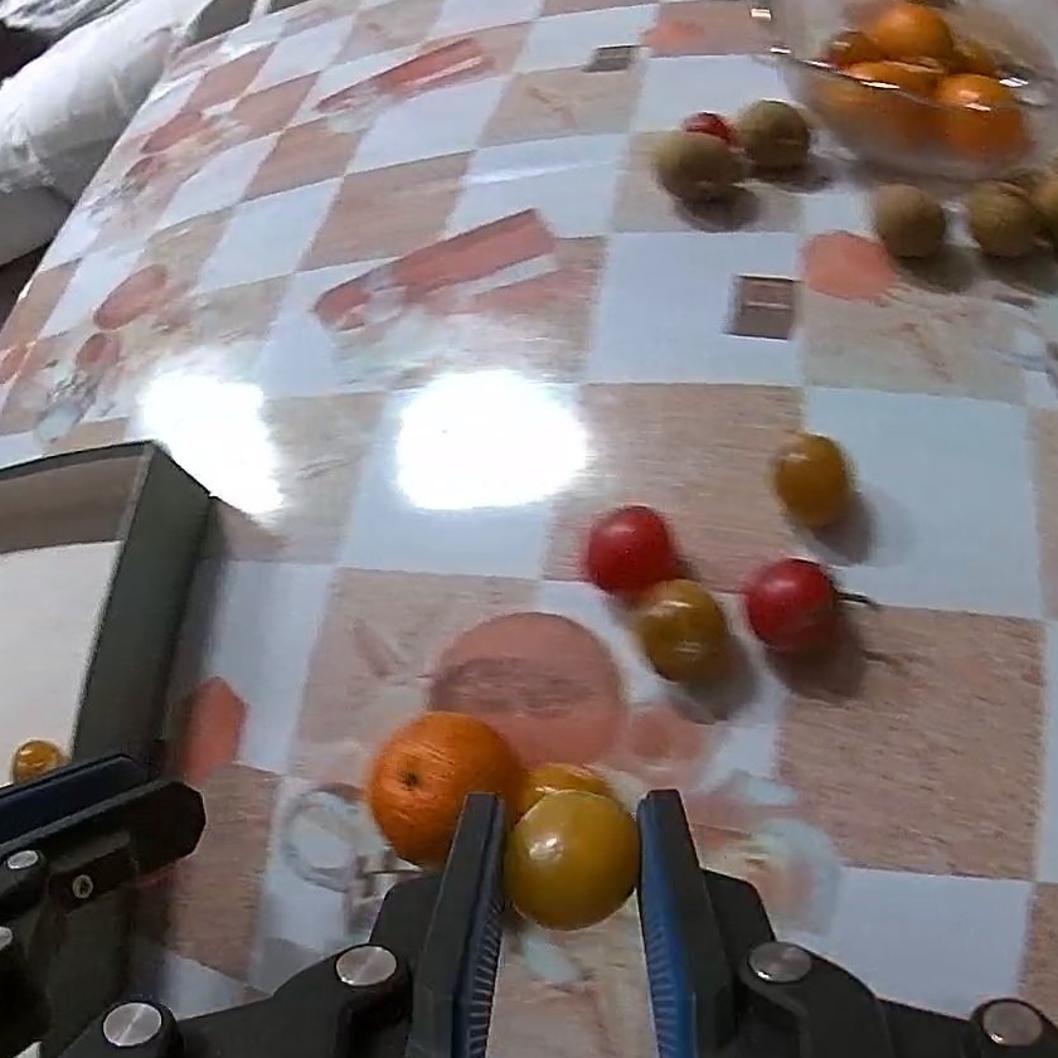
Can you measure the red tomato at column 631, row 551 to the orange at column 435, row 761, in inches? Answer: 2.6
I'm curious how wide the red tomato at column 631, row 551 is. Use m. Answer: 0.022
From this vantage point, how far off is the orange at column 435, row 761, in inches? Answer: 6.6
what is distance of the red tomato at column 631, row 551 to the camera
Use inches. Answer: 7.2
